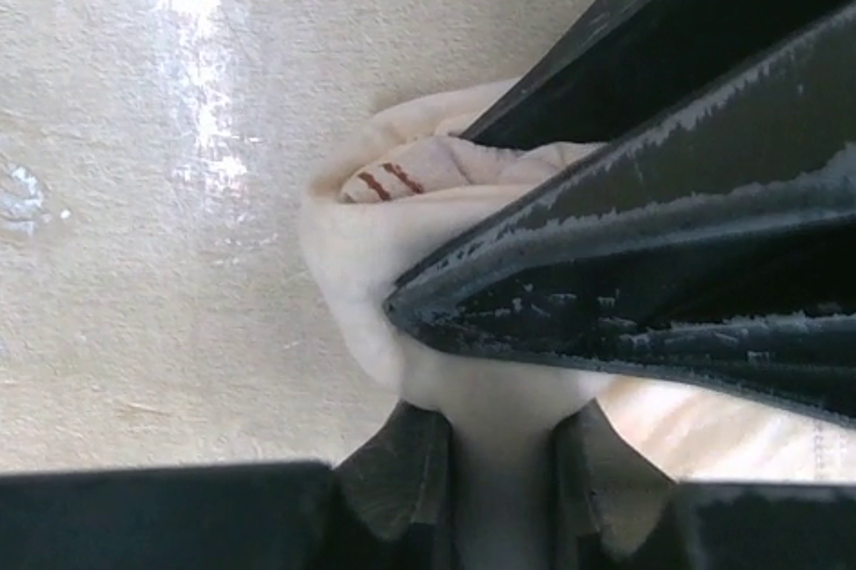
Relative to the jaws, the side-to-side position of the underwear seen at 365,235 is twenty millimetres left.
